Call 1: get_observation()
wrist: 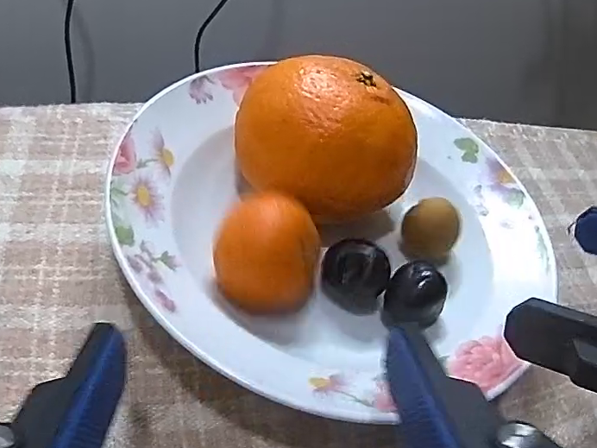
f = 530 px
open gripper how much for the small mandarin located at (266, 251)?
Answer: 3.5cm
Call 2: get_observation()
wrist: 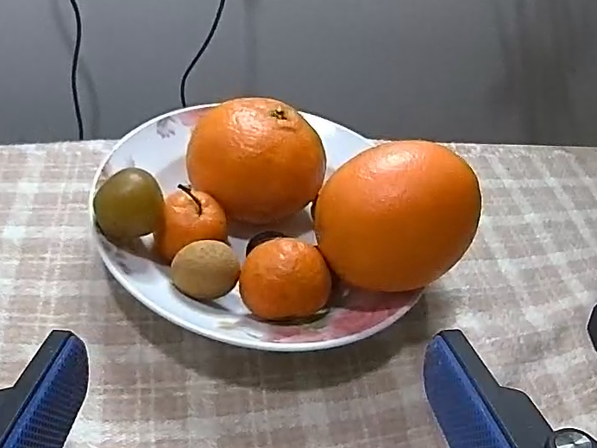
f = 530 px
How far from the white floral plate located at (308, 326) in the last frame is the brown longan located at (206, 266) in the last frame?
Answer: 5.1cm
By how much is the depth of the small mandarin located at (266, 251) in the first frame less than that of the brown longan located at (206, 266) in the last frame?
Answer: 5.7cm
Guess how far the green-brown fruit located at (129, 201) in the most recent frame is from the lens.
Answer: 22.7cm
